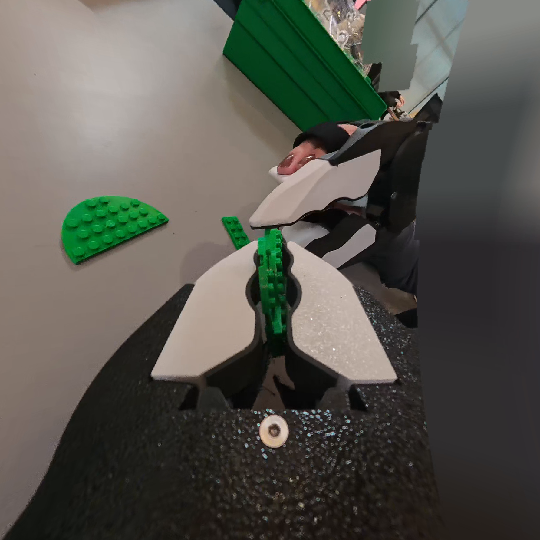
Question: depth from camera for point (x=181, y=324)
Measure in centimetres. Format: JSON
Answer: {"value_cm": 7.9}

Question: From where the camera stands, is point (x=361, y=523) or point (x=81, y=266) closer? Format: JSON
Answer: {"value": "point (x=361, y=523)"}

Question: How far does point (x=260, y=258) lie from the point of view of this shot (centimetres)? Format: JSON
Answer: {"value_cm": 10.6}

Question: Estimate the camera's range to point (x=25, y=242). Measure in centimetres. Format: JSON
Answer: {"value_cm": 11.9}

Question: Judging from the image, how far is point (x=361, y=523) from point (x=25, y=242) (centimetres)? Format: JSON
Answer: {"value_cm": 16.4}

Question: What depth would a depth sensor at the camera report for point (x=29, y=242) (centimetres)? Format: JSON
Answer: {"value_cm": 12.0}

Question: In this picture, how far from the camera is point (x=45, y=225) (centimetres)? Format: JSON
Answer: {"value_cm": 12.7}

